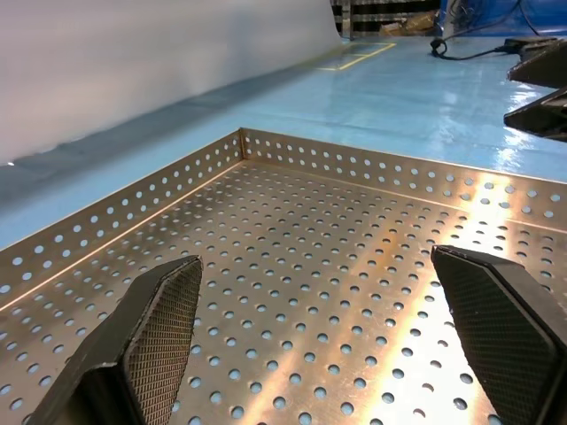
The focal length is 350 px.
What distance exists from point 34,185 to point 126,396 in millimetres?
469

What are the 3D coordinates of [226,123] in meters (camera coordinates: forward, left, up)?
(0.584, 0.094, 0.153)

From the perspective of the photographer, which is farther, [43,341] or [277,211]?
[277,211]

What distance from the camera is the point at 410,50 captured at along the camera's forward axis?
1081mm

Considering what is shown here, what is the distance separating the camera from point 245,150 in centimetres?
42.6

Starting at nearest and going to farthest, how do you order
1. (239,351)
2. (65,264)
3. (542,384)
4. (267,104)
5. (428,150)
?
1. (542,384)
2. (239,351)
3. (65,264)
4. (428,150)
5. (267,104)

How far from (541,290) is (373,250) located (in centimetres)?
21.1

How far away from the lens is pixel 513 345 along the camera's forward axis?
6.8cm

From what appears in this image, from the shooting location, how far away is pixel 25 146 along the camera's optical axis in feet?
1.724

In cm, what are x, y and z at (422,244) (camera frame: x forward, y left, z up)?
(27.9, -11.2, -2.4)

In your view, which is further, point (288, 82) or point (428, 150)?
point (288, 82)

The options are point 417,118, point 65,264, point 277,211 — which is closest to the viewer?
point 65,264

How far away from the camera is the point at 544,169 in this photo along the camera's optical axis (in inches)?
14.83

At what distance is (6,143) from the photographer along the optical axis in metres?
0.505

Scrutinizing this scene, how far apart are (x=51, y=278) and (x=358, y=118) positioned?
464mm

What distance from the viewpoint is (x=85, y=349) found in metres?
0.063

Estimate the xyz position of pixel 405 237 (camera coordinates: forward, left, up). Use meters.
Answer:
(0.289, -0.102, -0.019)

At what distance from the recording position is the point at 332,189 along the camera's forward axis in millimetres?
363

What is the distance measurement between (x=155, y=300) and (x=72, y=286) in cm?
24.2

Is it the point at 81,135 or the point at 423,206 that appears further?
the point at 81,135

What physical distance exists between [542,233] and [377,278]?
148mm

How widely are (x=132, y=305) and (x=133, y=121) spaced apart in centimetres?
63.8

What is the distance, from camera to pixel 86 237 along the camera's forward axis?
29.4cm
